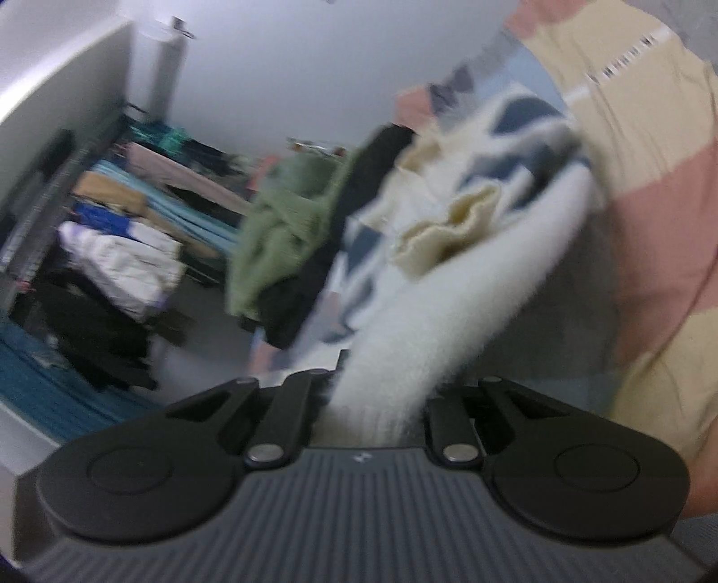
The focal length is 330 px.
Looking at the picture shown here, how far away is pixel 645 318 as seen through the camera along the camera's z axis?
190 millimetres

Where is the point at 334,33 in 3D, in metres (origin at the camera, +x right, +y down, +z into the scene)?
(-0.168, -1.345, 1.483)

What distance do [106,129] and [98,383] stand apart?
1699mm

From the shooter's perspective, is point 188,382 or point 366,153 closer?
point 366,153

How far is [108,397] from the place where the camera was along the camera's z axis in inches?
64.02

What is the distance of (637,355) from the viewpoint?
0.183 m

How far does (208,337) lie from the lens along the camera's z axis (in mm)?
2084

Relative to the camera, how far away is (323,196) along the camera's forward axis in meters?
0.886

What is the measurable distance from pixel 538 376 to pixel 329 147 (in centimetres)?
220.5

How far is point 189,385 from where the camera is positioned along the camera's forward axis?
6.907 feet

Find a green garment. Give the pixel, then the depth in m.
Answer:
(287, 224), 0.895 m

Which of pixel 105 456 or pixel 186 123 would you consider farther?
pixel 186 123

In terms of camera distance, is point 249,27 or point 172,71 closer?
point 249,27

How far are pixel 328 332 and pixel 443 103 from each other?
1.972 feet

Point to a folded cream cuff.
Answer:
(449, 224)

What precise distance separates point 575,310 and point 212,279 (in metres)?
1.836

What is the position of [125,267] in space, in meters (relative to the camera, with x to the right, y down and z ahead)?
(-1.128, -0.045, 1.282)

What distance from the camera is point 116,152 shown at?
1.591 meters

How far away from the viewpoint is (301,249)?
86.1cm
